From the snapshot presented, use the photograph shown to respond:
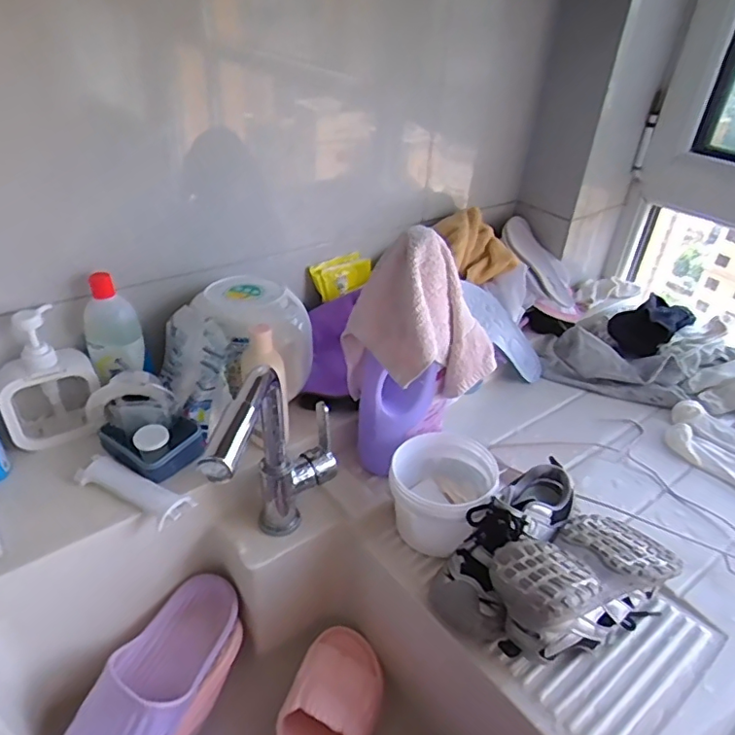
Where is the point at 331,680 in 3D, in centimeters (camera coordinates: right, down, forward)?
(-4.2, 36.1, 64.2)

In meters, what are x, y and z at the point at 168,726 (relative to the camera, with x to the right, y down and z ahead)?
(-0.211, 0.382, 0.591)

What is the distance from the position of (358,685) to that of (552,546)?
290mm

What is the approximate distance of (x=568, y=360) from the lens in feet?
3.193

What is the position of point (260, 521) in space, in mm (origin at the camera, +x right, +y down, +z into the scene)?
(-132, 190, 685)

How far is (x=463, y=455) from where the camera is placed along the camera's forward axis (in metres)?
0.713

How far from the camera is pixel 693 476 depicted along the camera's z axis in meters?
0.789

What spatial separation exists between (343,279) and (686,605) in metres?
0.656

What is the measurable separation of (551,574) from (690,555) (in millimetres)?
251

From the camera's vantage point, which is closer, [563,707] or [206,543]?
[563,707]

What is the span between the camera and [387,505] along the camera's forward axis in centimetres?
72.5

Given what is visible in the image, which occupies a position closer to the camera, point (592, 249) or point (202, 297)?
point (202, 297)

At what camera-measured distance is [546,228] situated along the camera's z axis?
1116mm

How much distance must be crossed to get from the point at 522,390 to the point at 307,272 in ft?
1.369

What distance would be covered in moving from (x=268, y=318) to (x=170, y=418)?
176 mm

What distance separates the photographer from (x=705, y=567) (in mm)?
654

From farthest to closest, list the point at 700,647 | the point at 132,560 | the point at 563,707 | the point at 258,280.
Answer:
the point at 258,280, the point at 132,560, the point at 700,647, the point at 563,707

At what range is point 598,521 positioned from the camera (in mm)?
646

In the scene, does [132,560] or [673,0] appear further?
[673,0]

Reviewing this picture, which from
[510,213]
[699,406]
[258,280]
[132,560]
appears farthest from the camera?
[510,213]

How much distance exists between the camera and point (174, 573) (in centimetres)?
70.2

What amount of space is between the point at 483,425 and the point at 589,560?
41.0 centimetres

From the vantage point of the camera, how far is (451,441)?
719mm
